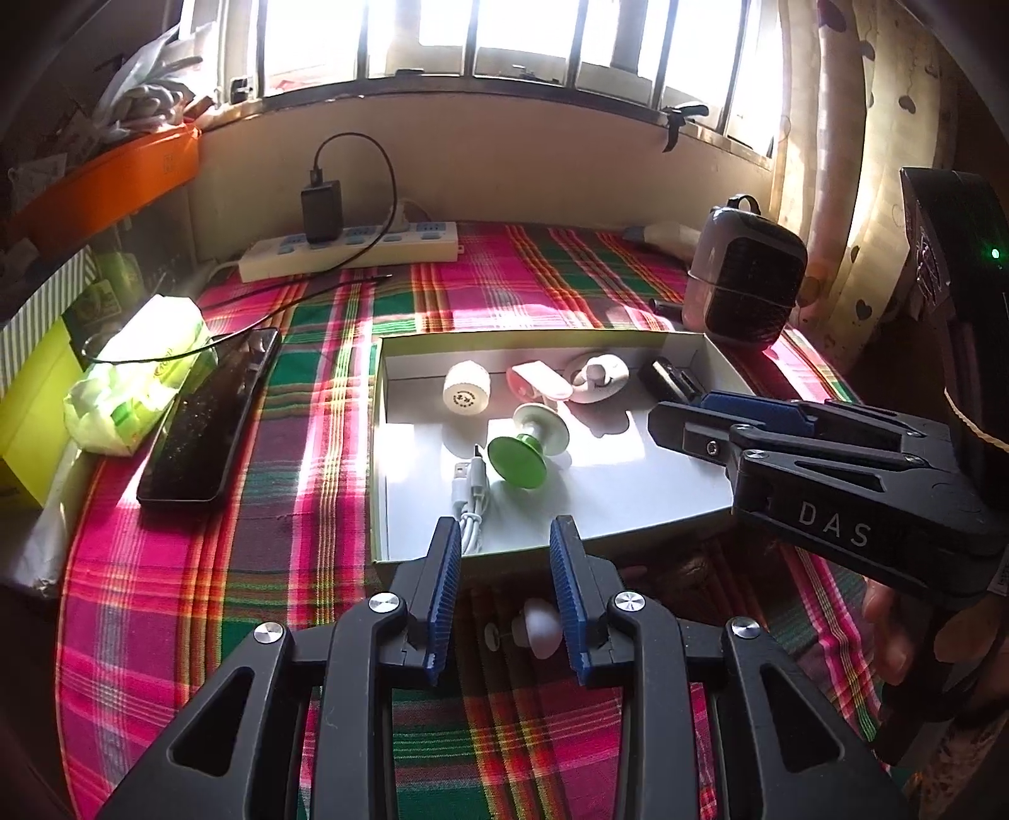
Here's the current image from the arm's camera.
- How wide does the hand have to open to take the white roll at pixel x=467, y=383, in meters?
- 0.027 m, roughly.
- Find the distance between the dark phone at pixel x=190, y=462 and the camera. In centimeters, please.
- Estimated at 17.7 cm.
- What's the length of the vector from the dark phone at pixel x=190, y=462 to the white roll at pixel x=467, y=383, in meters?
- It comes to 0.178 m.
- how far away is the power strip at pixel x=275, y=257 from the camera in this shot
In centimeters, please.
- Approximately 34.3 cm.
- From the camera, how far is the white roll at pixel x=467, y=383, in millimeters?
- I'd estimate 216 mm.
